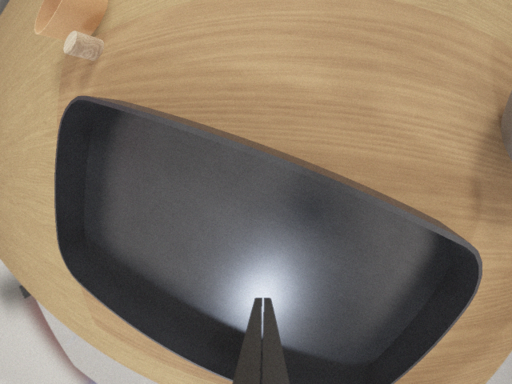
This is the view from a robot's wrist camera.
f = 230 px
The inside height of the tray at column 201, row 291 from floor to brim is 3.9 centimeters.
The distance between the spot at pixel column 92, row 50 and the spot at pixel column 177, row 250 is 21.1 centimeters.
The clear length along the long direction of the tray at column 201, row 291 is 34.1 centimeters.
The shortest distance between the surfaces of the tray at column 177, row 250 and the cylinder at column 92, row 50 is 5.8 centimeters.
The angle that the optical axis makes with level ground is 72 deg.
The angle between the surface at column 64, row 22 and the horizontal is 89 deg.
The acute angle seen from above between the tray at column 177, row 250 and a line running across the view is 19 deg.
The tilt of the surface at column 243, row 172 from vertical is 90 deg.
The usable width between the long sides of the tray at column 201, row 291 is 18.2 centimeters.
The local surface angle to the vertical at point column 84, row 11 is 3 deg.
